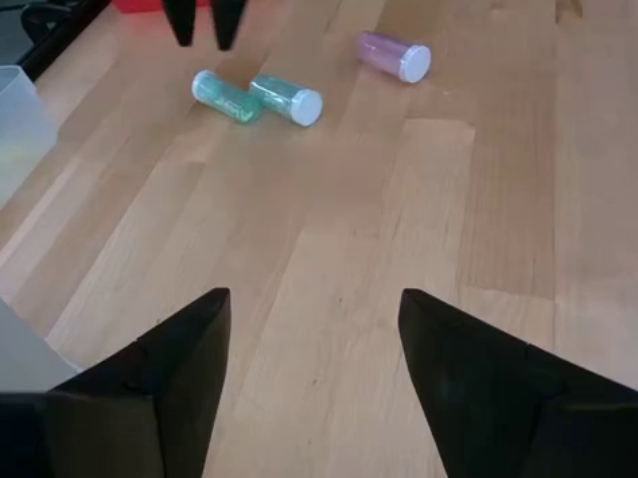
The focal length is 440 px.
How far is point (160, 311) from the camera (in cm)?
27.3
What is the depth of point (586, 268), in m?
0.23
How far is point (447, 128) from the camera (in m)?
0.31
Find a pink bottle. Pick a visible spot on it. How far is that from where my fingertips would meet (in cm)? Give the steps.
Where the fingertips would meet: at (314, 316), depth: about 11.0 cm
Pink bottle: at (403, 59), depth: about 33.4 cm
Ahead = object depth - fingertip depth = 33.4 - 11.0 = 22.4 cm
Right of the fingertips: about 8.9 cm
Down from the fingertips: about -15.8 cm
Straight-line distance = sqrt(ahead^2 + right^2 + down^2) = sqrt(22.4^2 + 8.9^2 + (-15.8)^2) = 28.8 cm
